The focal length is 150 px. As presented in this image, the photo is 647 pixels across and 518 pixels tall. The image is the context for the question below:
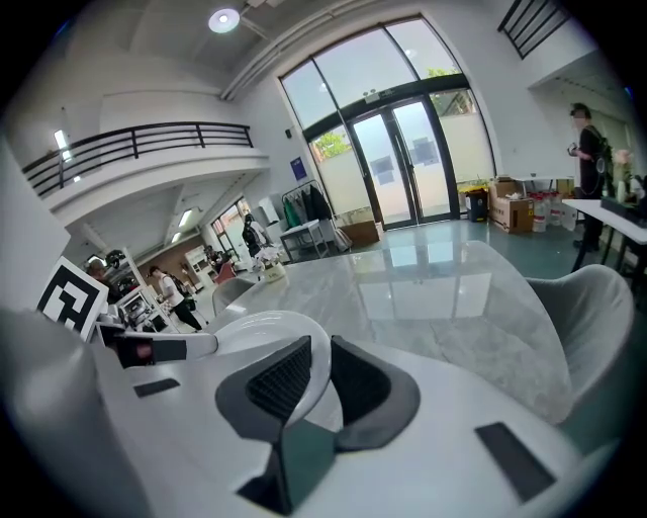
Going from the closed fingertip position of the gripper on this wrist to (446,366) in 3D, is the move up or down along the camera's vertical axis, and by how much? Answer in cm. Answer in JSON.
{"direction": "down", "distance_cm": 12.5}

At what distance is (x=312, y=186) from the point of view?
2.842 m

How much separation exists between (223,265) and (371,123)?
16.313 ft

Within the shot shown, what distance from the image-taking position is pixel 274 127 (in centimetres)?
263.1

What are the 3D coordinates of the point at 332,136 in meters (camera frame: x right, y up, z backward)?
(0.181, 2.597, -2.633)

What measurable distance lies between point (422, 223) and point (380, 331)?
314.6 cm

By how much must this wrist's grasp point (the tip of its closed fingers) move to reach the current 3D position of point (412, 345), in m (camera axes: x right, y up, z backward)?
(0.183, -0.111, -0.146)

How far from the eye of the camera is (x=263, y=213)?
11.492 ft

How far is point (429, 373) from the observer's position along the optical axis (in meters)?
0.191

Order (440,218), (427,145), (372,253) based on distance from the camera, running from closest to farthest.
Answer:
(372,253) < (427,145) < (440,218)

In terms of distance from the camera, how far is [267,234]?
11.789 ft

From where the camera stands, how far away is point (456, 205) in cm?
224.4

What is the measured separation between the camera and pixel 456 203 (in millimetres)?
2230

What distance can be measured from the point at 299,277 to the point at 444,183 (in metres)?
3.161

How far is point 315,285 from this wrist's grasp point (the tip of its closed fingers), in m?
0.509

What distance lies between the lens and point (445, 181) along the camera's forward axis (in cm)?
217.7

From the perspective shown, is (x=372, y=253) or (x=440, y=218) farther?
(x=440, y=218)

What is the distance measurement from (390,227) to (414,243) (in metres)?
0.924

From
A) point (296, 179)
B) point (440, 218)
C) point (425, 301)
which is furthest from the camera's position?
point (296, 179)

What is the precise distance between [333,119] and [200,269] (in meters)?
6.869

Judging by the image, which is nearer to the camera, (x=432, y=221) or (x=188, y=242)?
(x=432, y=221)

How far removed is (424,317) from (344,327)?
0.193m

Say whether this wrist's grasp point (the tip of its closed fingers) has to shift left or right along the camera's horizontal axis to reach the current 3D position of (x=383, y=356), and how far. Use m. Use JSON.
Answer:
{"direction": "right", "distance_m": 0.124}

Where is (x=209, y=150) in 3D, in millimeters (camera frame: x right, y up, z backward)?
(-1939, 1905, -1900)

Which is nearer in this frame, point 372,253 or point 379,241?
point 372,253

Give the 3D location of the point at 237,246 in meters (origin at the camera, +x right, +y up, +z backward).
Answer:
(-3.268, 0.581, -5.327)

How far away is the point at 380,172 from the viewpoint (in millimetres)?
2630
